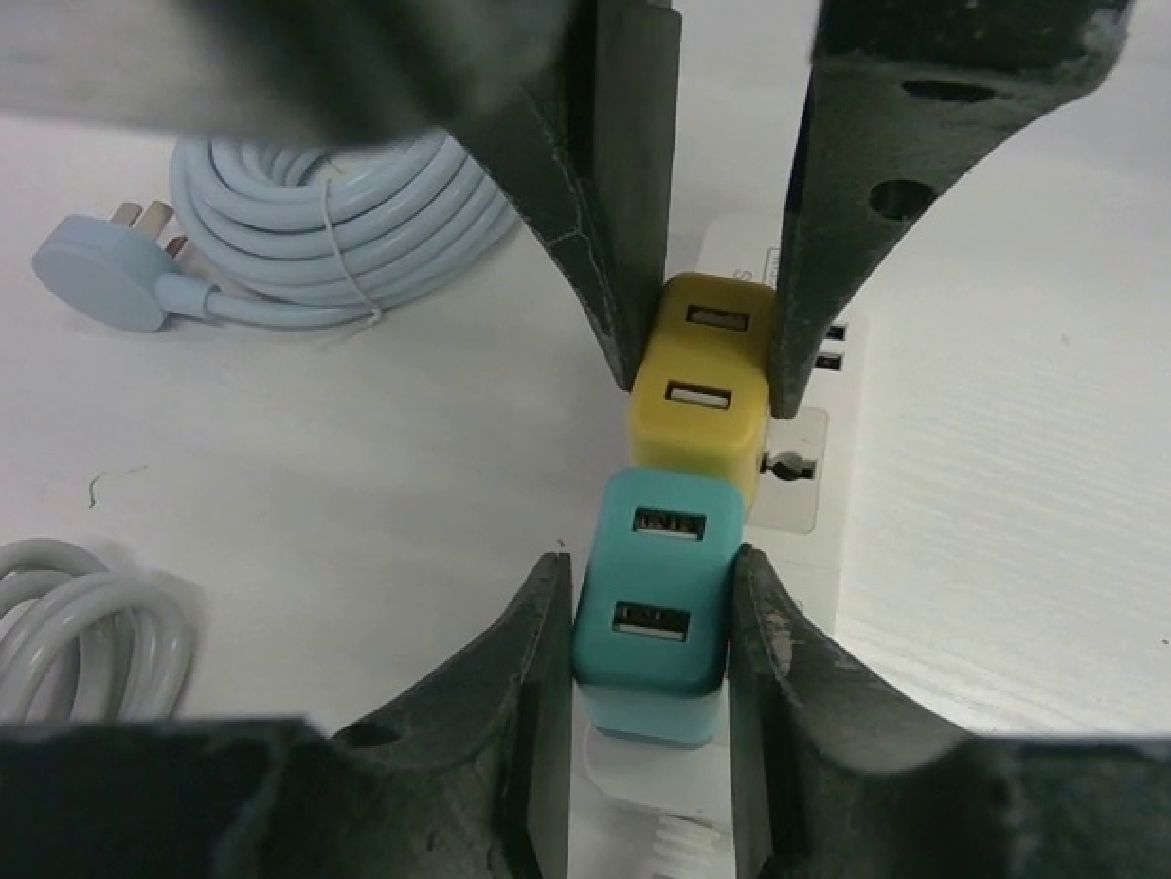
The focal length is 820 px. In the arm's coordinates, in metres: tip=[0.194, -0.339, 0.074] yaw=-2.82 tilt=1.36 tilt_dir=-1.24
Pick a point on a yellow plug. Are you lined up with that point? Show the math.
Yellow plug: pixel (703, 389)
Spot straight below the gripper: (652, 540)
Gap right in the picture ≈ 0.010 m
Gap up in the picture ≈ 0.026 m
Picture right, in the arm's axes = (cos(yaw), sin(yaw)) = (cos(-2.82), sin(-2.82)) = (-0.949, -0.316)
Picture up, in the arm's axes = (-sin(yaw), cos(yaw)) = (0.316, -0.949)
Move = gap right × picture right + gap up × picture up = 0.010 × (-0.949, -0.316) + 0.026 × (0.316, -0.949) = (-0.001, -0.028) m
Target = tip + move = (0.194, -0.339) + (-0.001, -0.028) = (0.193, -0.367) m
Distance to move = √((-0.001)² + (-0.028)²) = 0.028 m
Lined up (within 0.02 m)? 0.028 ≥ 0.02, so no
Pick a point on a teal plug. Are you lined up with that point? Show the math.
Teal plug: pixel (658, 607)
Spot straight below the gripper: (652, 540)
Gap right in the picture ≈ 0.001 m
Gap up in the picture ≈ -0.015 m
Picture right, in the arm's axes = (cos(yaw), sin(yaw)) = (cos(-2.82), sin(-2.82)) = (-0.949, -0.316)
Picture up, in the arm's axes = (-sin(yaw), cos(yaw)) = (0.316, -0.949)
Move = gap right × picture right + gap up × picture up = 0.001 × (-0.949, -0.316) + (-0.015) × (0.316, -0.949) = (-0.006, 0.014) m
Target = tip + move = (0.194, -0.339) + (-0.006, 0.014) = (0.188, -0.325) m
Distance to move = √((-0.006)² + 0.014²) = 0.015 m
Lined up (within 0.02 m)? 0.015 < 0.02, so yes
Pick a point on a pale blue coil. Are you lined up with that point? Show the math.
Pale blue coil: pixel (340, 209)
Spot straight below the gripper: (652, 540)
Gap right in the picture ≈ -0.087 m
Gap up in the picture ≈ 0.108 m
Picture right, in the arm's axes = (cos(yaw), sin(yaw)) = (cos(-2.82), sin(-2.82)) = (-0.949, -0.316)
Picture up, in the arm's axes = (-sin(yaw), cos(yaw)) = (0.316, -0.949)
Move = gap right × picture right + gap up × picture up = -0.087 × (-0.949, -0.316) + 0.108 × (0.316, -0.949) = (0.117, -0.075) m
Target = tip + move = (0.194, -0.339) + (0.117, -0.075) = (0.311, -0.414) m
Distance to move = √(0.117² + (-0.075)²) = 0.139 m
Lined up (within 0.02 m)? 0.139 ≥ 0.02, so no
